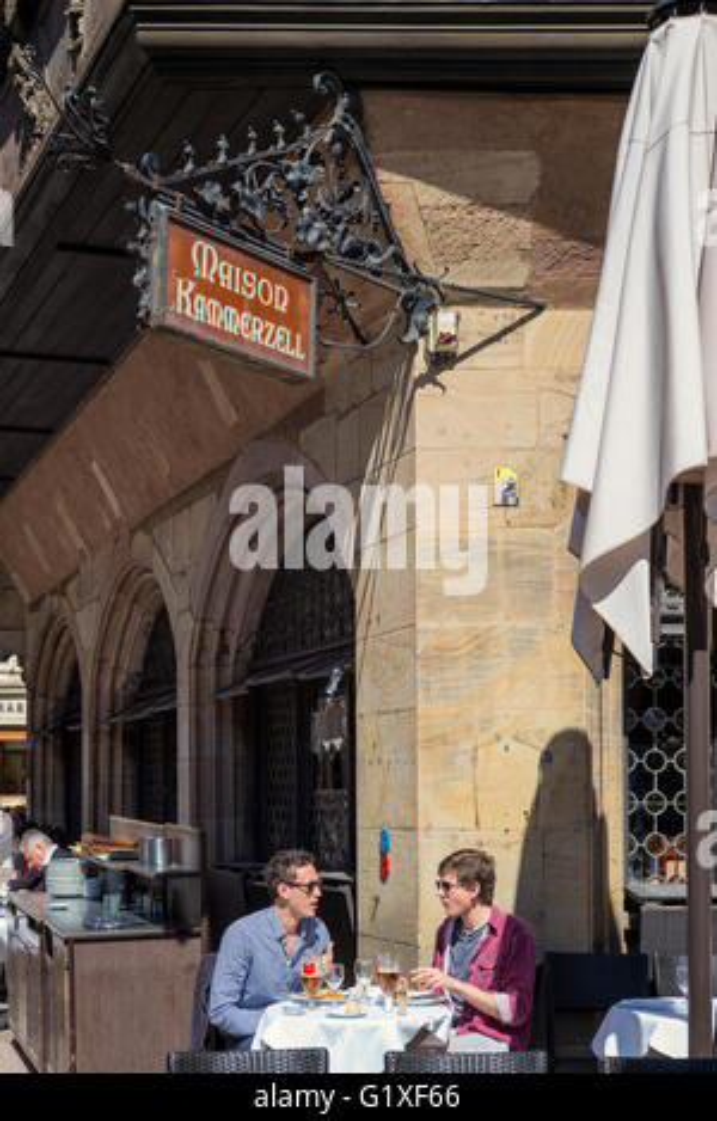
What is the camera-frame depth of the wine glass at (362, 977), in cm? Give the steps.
Edge pixels: (361, 959), (363, 1001)
Physical span across the line of sight ≈ 16.4 cm
Span in the image = √((363 - 361)² + (1001 - 959)²) = 42 px
Focal length ≈ 1700 px
Depth = focal length × physical span / span in the image = 1700 × 16.4 / 42 = 663.8 cm
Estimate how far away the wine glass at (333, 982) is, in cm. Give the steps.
Edge pixels: (336, 962), (332, 1001)
Physical span across the line of sight ≈ 15.1 cm
Span in the image = √((336 - 332)² + (1001 - 962)²) = 39 px
Depth = focal length × physical span / span in the image = 1700 × 15.1 / 39 = 658.2 cm
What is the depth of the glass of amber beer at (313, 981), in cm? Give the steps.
Edge pixels: (311, 954), (311, 1002)
Physical span across the line of sight ≈ 18.2 cm
Span in the image = 1002 - 954 = 48 px
Depth = focal length × physical span / span in the image = 1700 × 18.2 / 48 = 644.6 cm
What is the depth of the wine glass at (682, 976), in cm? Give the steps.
Edge pixels: (681, 955), (681, 996)
Physical span across the line of sight ≈ 14.9 cm
Span in the image = 996 - 955 = 41 px
Depth = focal length × physical span / span in the image = 1700 × 14.9 / 41 = 617.8 cm
